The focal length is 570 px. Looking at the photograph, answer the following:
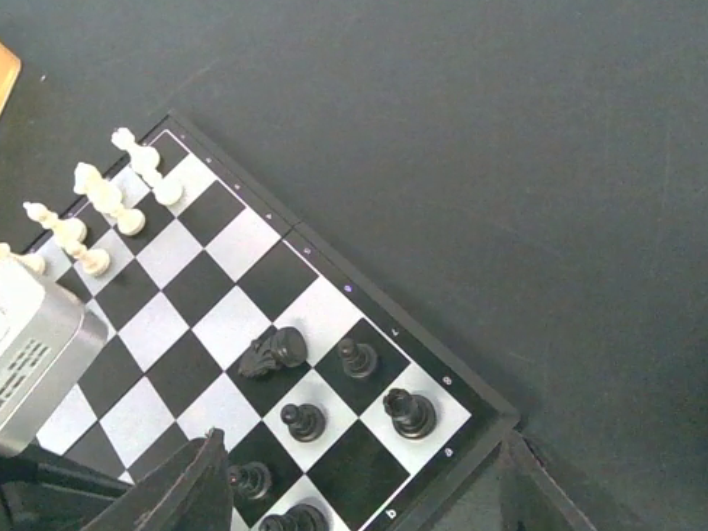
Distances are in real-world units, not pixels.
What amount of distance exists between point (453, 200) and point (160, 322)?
16.0 centimetres

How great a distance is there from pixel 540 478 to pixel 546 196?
21.2 cm

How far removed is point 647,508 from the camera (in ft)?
0.660

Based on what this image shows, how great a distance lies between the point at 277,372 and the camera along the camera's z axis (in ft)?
0.834

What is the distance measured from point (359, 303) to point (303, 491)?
0.082m

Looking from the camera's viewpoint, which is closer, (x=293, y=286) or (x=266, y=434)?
(x=266, y=434)

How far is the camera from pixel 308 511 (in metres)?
0.216

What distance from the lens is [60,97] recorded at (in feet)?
1.441

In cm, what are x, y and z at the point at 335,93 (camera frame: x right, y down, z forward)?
(-1.1, -10.3, 34.1)

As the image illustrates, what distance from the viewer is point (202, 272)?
0.961ft

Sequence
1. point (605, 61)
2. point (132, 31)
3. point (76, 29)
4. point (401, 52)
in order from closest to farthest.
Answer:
point (605, 61) → point (401, 52) → point (132, 31) → point (76, 29)

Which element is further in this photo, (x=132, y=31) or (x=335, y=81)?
(x=132, y=31)

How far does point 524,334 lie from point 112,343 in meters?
0.204

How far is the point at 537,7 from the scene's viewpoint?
0.319 meters

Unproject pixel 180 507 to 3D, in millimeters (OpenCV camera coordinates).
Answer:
(-22, 30, 71)

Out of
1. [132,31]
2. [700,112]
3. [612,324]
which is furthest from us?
[132,31]

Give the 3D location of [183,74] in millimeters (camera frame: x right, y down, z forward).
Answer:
(-120, -135, 398)

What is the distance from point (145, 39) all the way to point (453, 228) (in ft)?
1.002

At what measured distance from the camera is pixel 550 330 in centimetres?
23.9

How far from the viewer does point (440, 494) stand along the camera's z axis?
21.0 cm

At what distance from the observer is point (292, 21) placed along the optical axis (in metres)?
0.385

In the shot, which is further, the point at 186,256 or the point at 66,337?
the point at 186,256

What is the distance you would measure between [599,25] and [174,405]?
0.952 feet
